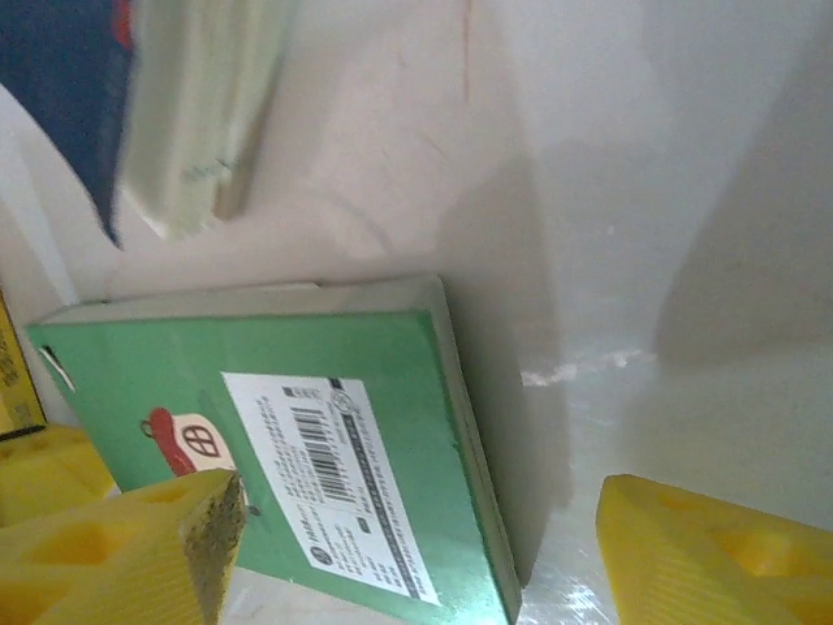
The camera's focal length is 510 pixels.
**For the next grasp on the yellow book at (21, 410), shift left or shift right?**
left

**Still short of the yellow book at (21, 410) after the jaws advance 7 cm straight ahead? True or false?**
True

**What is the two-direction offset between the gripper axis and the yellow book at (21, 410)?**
17.6 cm left; 6.7 cm down

